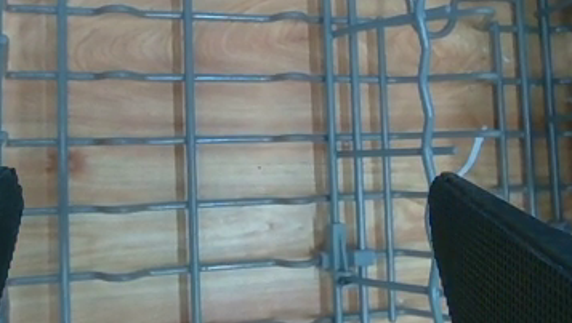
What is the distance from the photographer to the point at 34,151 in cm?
29.6

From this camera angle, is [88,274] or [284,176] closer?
[88,274]

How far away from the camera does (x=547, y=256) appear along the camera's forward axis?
0.330ft

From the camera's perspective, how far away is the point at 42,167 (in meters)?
0.297

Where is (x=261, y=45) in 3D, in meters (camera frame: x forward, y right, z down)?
(0.334, -0.012, -0.057)

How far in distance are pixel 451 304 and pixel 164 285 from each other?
20.0 cm

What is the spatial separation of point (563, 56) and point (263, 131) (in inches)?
7.18

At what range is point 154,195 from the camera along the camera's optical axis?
12.41 inches

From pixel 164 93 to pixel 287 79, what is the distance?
60mm

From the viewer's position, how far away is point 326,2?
0.342 metres

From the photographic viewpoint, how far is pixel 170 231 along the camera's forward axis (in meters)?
0.318

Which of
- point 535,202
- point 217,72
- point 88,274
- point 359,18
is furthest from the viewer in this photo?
point 535,202

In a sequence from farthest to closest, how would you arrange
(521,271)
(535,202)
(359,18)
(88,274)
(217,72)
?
1. (535,202)
2. (359,18)
3. (217,72)
4. (88,274)
5. (521,271)

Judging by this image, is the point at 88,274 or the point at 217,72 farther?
the point at 217,72

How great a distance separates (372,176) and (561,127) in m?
0.118

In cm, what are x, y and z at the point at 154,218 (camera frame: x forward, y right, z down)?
(31.5, -6.1, 2.6)

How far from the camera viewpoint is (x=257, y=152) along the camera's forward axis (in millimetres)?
333

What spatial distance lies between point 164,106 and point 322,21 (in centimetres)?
9.1

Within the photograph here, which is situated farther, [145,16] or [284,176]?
[284,176]

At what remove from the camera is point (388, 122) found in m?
0.356

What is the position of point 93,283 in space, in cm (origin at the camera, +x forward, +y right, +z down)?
(30.6, -8.6, 5.4)

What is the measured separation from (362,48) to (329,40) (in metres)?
0.020

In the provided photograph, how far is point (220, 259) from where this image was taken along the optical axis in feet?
1.071
